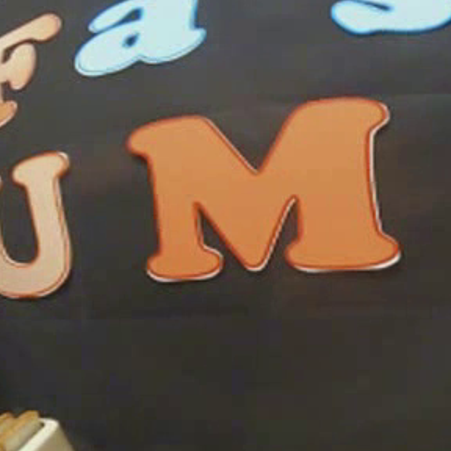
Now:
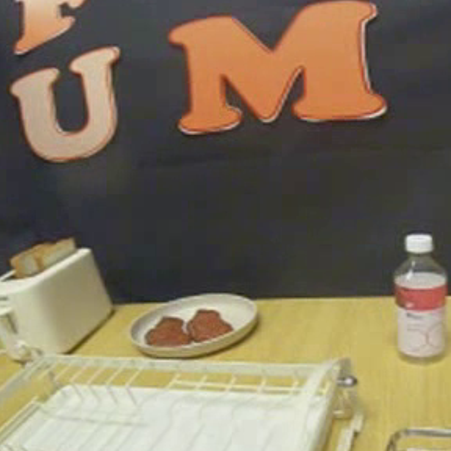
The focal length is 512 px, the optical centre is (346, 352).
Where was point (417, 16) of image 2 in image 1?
[436, 121]
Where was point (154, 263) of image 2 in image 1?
[131, 426]
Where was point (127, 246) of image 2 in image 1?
[98, 405]
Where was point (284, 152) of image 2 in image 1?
[276, 308]
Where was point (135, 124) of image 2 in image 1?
[93, 262]
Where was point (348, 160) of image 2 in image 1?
[353, 319]
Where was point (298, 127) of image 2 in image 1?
[292, 278]
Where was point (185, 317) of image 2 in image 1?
out of view
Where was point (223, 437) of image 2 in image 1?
out of view
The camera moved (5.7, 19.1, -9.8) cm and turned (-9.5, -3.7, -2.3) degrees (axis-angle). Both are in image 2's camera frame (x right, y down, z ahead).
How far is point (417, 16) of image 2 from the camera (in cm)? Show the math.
In image 1: (436, 121)
Lens distortion: too large to triangulate
Estimated depth ≈ 63.4 cm
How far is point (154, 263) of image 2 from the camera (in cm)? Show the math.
In image 1: (131, 426)
Lens distortion: too large to triangulate
Estimated depth ≈ 96.4 cm
